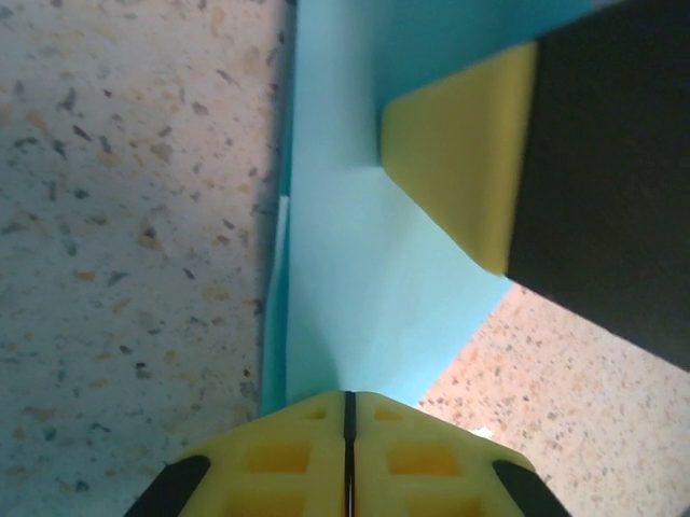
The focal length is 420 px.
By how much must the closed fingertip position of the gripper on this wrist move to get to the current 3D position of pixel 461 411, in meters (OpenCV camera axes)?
(0.035, 0.013, 0.035)

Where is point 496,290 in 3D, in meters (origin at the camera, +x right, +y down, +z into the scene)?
(0.045, 0.010, 0.124)

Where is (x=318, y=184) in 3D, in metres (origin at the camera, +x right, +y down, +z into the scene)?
(-0.005, -0.015, 0.088)

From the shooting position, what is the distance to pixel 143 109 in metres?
0.07

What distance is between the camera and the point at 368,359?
0.10m

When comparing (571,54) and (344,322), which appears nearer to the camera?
(571,54)

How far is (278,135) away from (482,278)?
7.0cm

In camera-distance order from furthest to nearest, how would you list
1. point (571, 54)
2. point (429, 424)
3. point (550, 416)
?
point (550, 416)
point (429, 424)
point (571, 54)

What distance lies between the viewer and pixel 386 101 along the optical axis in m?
0.09

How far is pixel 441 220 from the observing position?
0.08 meters

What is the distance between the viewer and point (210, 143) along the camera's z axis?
76 millimetres

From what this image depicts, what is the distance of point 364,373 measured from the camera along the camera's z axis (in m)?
0.10

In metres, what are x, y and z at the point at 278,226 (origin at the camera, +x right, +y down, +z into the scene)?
(-0.013, -0.006, 0.086)

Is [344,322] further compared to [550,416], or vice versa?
[550,416]

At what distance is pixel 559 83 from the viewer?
5.5 cm

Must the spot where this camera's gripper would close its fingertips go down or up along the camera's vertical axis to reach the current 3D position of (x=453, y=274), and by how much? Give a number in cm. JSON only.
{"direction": "up", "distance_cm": 3.0}

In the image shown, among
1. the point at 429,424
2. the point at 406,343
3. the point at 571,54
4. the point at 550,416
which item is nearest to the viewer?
the point at 571,54

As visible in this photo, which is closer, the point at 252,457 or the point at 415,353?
the point at 252,457

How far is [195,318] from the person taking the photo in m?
0.08

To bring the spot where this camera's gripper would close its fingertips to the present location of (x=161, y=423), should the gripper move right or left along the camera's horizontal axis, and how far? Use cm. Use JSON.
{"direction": "left", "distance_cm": 3.7}

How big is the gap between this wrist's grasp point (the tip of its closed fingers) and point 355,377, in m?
0.008

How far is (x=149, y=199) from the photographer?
7.2 cm

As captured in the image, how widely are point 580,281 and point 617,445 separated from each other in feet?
0.59

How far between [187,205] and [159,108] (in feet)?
0.06

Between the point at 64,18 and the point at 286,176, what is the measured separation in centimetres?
4.2

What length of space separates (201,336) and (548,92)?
7.2 centimetres

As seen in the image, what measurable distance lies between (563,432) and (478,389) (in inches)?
2.44
